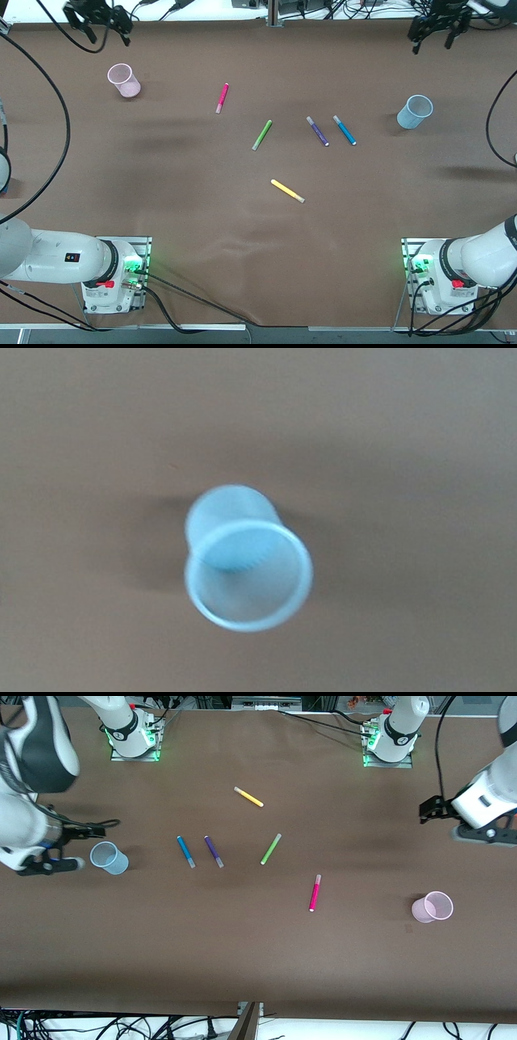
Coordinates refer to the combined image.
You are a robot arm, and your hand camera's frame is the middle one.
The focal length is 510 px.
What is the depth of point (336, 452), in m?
0.43
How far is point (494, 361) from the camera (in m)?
0.40
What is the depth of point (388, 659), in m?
0.53
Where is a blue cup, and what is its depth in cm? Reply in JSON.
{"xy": [247, 574], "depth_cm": 46.2}
